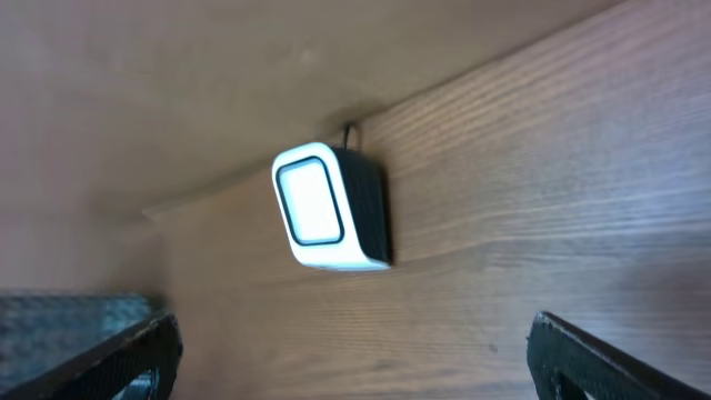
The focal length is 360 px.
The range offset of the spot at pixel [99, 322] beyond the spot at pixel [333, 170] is 27.9 centimeters.
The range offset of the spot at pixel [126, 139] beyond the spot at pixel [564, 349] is 34.8 centimeters.
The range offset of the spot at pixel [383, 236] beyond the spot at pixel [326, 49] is 6.3 centimeters.
